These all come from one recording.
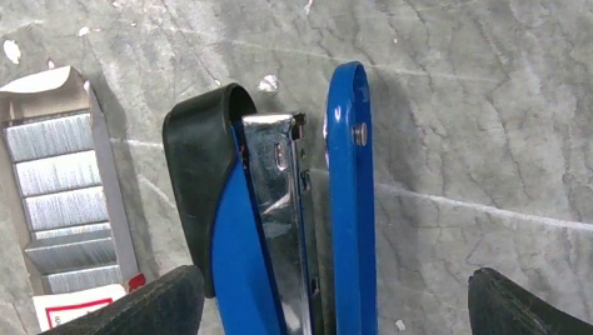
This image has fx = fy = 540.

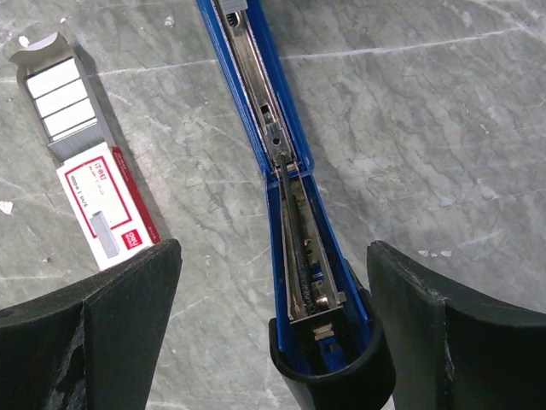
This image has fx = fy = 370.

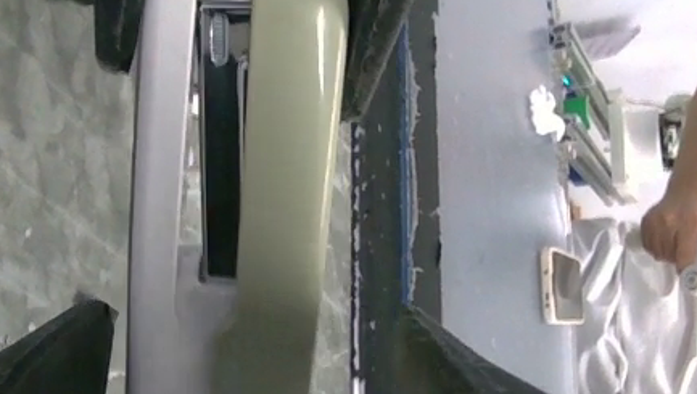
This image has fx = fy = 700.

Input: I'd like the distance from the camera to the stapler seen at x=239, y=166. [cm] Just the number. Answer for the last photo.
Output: 12.4
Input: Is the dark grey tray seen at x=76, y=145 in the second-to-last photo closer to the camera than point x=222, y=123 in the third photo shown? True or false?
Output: False.
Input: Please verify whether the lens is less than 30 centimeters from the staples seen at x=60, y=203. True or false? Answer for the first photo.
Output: True.
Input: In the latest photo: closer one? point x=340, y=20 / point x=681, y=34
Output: point x=340, y=20
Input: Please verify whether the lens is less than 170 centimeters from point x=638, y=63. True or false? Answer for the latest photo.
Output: False.
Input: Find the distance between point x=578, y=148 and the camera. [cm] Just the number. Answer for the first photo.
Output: 17.3
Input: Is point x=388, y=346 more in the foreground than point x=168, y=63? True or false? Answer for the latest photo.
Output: False.
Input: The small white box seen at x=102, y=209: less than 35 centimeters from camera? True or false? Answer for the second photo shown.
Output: True.
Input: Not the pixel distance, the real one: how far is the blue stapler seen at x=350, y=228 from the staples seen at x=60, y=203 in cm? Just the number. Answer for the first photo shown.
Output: 11.1
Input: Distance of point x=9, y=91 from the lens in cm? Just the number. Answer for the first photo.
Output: 19.5
